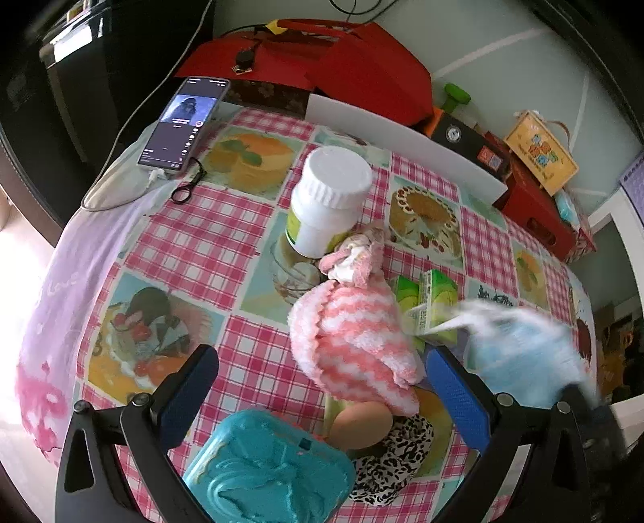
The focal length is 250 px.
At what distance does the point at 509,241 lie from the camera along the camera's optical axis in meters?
0.33

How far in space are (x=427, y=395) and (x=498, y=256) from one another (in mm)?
248

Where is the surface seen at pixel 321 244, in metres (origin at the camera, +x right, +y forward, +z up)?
(0.001, 0.210, 0.027)

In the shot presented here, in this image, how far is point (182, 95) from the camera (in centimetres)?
23.4

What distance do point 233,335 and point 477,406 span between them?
7.22 inches

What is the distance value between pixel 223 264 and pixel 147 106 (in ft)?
1.30

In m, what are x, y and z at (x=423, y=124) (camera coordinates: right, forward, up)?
(0.178, 0.343, 0.263)

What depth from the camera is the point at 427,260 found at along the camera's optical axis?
0.27m

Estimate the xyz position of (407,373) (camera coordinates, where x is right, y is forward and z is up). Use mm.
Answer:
(56, 145, -63)

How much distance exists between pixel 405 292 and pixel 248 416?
167 millimetres

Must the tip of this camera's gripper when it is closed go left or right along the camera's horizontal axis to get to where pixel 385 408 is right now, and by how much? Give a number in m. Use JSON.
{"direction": "right", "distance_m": 0.050}

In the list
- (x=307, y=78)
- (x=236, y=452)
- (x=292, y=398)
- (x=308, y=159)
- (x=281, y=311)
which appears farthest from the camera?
(x=307, y=78)

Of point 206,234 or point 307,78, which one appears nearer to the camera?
point 206,234

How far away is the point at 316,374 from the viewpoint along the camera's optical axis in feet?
0.50

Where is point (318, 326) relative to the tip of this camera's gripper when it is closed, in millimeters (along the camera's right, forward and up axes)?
(-1, 35, 1)

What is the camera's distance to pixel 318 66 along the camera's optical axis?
0.29 meters

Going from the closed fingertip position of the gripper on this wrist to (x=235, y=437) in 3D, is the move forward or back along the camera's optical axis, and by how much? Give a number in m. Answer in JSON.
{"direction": "back", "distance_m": 0.034}

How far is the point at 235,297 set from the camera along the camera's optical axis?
0.686 ft

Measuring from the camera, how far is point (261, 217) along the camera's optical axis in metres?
0.25

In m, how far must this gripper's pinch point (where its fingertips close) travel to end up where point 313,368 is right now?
0.03

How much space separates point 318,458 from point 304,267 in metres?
0.17

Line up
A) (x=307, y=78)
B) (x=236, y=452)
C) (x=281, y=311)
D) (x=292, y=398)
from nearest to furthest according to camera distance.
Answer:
1. (x=236, y=452)
2. (x=292, y=398)
3. (x=281, y=311)
4. (x=307, y=78)

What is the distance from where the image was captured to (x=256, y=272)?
0.22 meters

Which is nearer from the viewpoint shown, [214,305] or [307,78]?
[214,305]

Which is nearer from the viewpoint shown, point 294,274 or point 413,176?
point 294,274

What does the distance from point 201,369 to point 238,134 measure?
313 millimetres

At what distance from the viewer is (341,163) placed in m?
0.16
